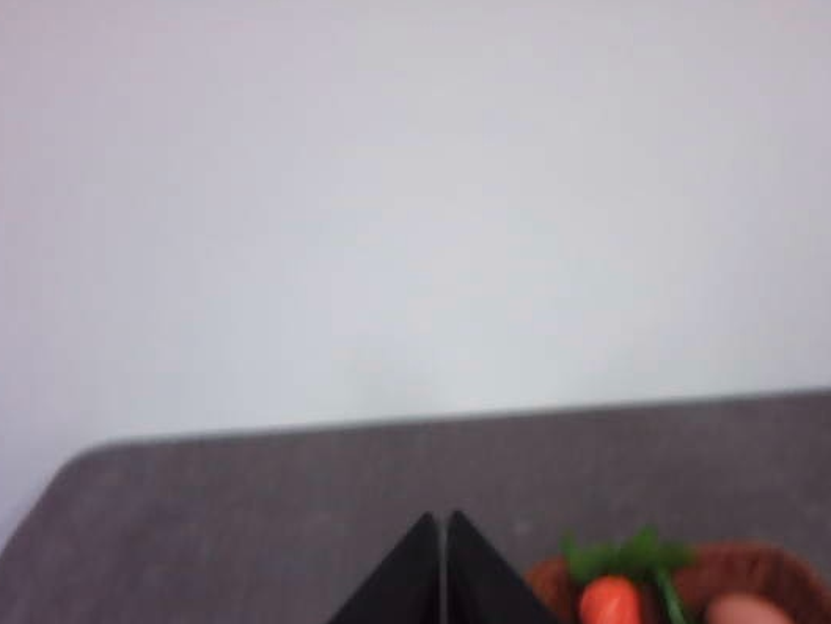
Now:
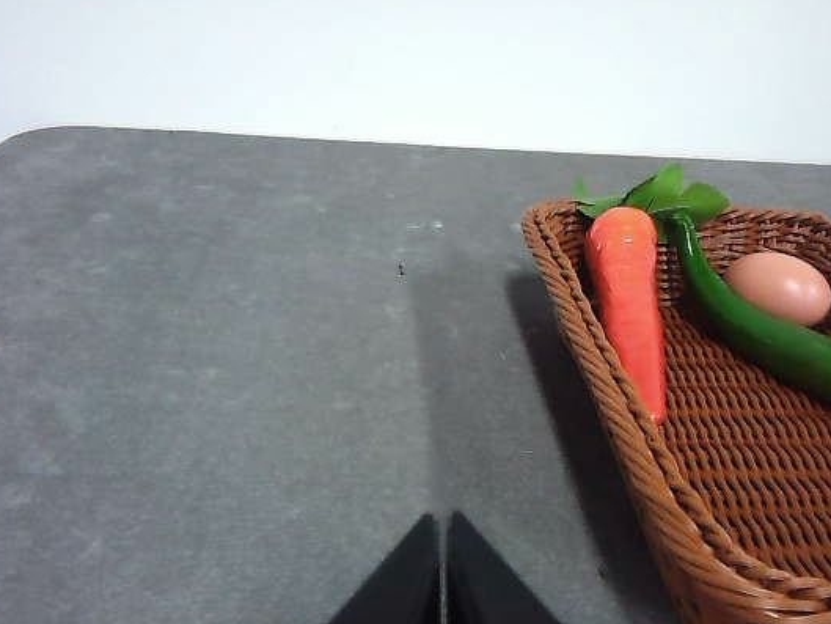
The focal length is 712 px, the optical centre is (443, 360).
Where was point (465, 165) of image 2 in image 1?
[465, 445]
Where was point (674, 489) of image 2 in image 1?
out of view
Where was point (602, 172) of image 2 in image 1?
[588, 435]
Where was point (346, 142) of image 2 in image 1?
[357, 426]
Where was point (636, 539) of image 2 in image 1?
out of view
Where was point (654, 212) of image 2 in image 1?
[635, 572]
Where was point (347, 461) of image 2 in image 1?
out of view
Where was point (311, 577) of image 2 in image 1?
out of view
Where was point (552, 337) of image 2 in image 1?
out of view
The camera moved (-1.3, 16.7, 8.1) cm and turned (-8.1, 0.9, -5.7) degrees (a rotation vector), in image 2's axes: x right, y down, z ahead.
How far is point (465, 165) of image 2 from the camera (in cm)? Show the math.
Match in image 1: (465, 445)
Lens distortion: small
Corrected for the turn = (465, 445) rotated by (8.1, -0.9, 5.7) degrees = (450, 345)
Parallax in y = 345 - 165 = 180 px
Pixels from centre = 345 - 360 = -15 px
Depth = (focal length * move down - pixels from centre * move ahead) / parallax = (712 * 16.7 - (-15) * 8.1) / 180 = (11890.4 - (-121.5)) / 180 = 12011.9 / 180 = 66.7 cm
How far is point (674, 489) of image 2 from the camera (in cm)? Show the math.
Match in image 1: out of view, so can't triangulate
Estimated depth: about 21.8 cm
